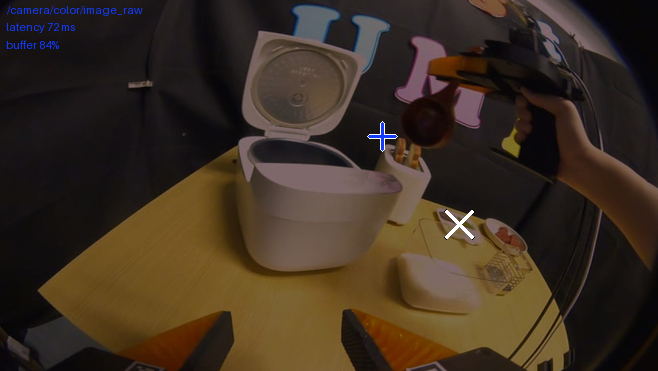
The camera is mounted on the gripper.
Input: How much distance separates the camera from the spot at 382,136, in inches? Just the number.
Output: 32.9
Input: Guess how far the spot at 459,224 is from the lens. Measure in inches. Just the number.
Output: 28.5
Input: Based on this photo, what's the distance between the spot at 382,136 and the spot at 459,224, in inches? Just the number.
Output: 16.3
